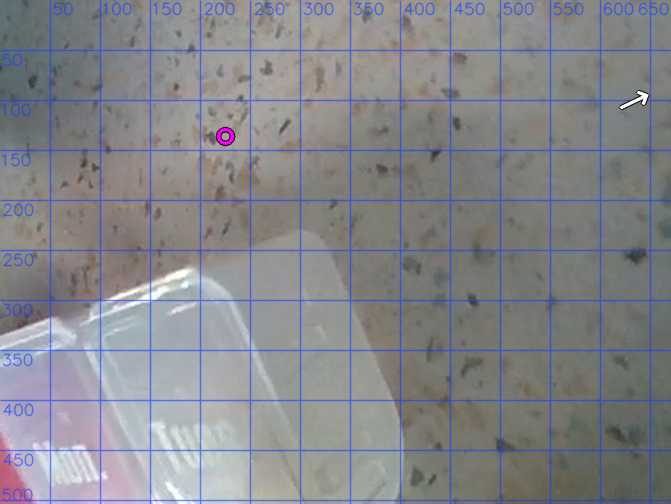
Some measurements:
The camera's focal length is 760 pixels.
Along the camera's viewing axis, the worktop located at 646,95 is 84 millimeters out.
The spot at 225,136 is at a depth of 125 millimeters.
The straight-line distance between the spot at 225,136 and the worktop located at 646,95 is 67 millimeters.
